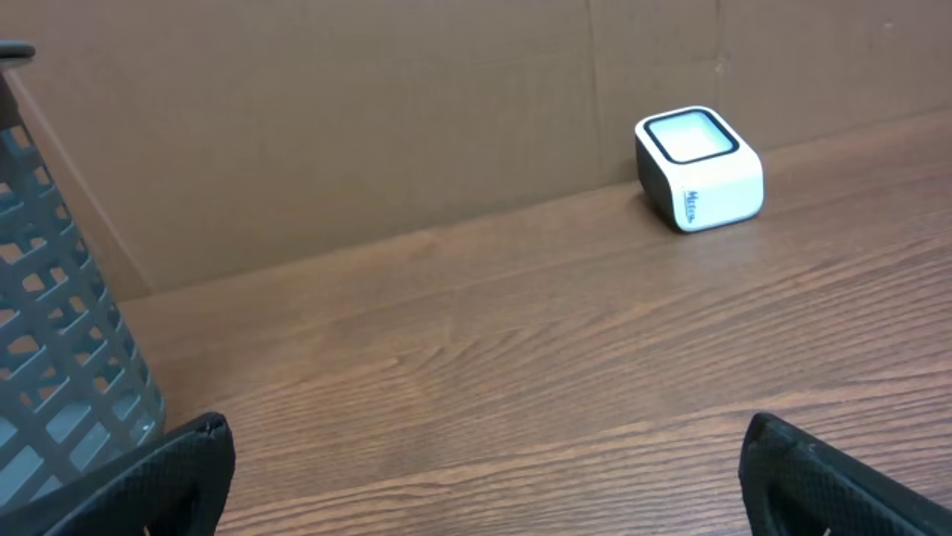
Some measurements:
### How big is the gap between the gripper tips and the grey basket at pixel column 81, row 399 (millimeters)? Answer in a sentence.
The grey basket sits 289 millimetres from the gripper's fingertips.

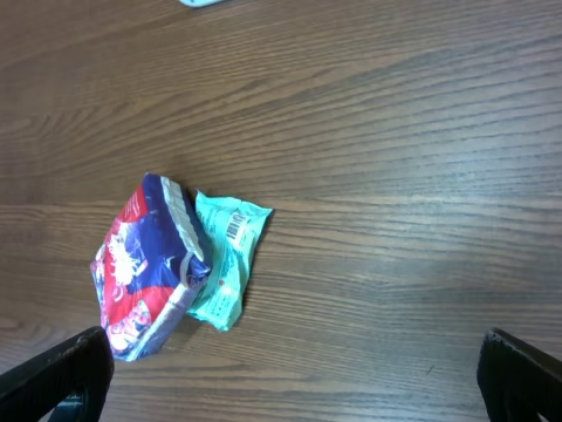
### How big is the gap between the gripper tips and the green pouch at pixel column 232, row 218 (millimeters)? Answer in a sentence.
The green pouch sits 277 millimetres from the gripper's fingertips.

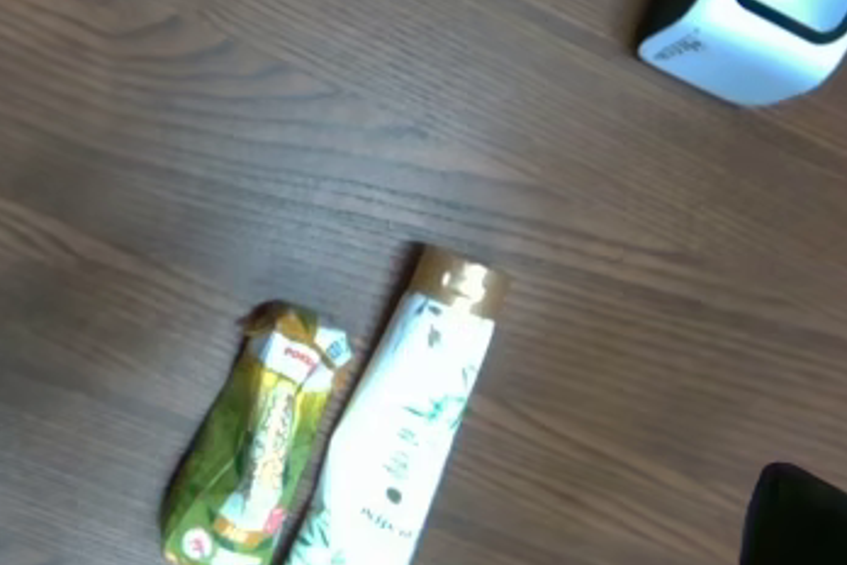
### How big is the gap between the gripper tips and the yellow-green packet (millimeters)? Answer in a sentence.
The yellow-green packet sits 300 millimetres from the gripper's fingertips.

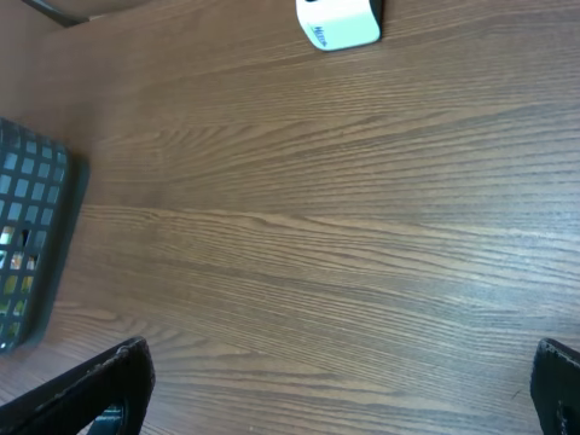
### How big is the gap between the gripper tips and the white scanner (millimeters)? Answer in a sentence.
The white scanner sits 429 millimetres from the gripper's fingertips.

